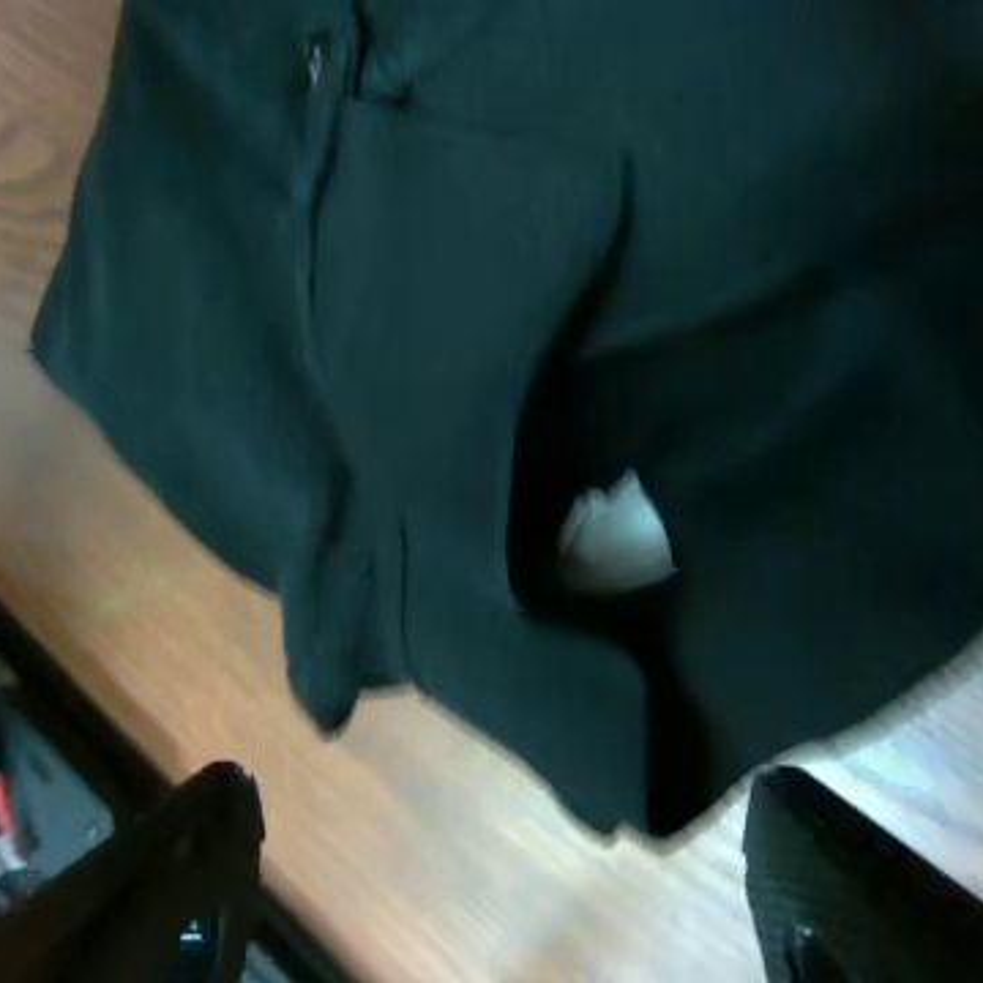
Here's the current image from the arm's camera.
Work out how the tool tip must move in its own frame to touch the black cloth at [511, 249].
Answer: 0.1 in to the right; 1.9 in up; 2.7 in forward.
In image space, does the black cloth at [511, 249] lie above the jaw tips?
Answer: Yep.
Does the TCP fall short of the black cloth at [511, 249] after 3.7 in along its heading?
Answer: Nope.
